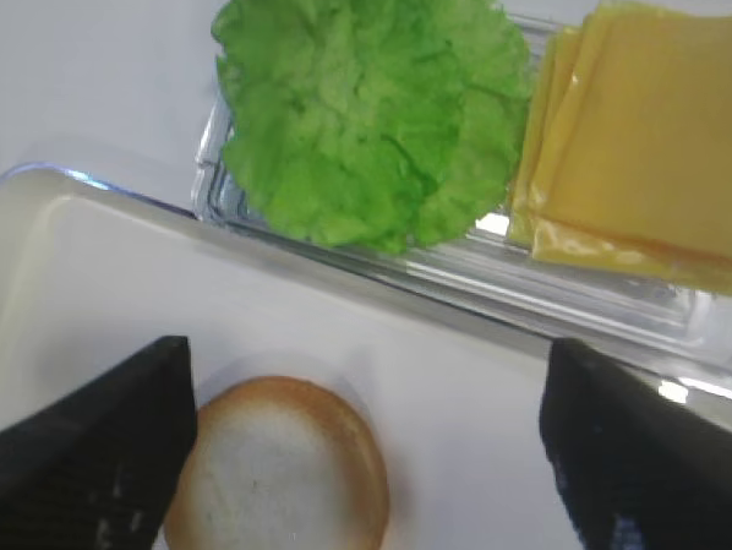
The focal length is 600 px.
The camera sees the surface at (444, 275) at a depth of 23.1 centimeters.
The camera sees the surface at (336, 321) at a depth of 26.9 centimeters.
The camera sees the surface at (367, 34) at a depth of 22.8 centimeters.
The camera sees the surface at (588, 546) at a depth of 10.3 centimeters.
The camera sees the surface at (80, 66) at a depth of 30.8 centimeters.
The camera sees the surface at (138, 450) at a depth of 9.8 centimeters.
